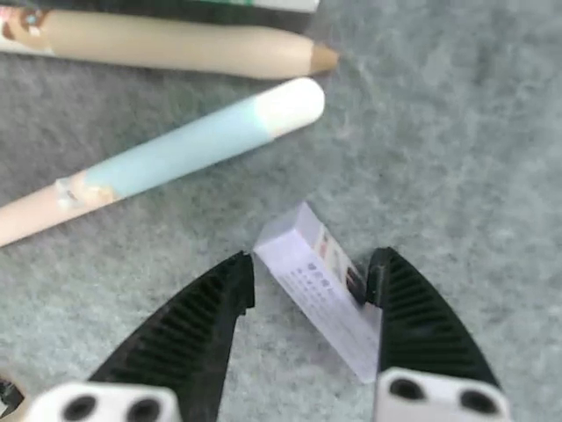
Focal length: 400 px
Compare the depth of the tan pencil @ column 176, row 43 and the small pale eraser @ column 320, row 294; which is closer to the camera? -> The tan pencil.
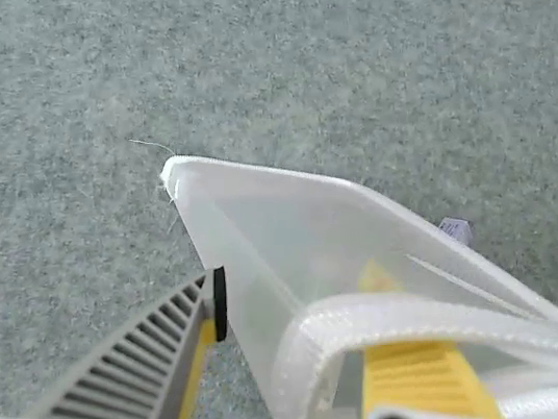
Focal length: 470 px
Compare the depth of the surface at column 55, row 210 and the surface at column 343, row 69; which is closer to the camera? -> The surface at column 55, row 210.
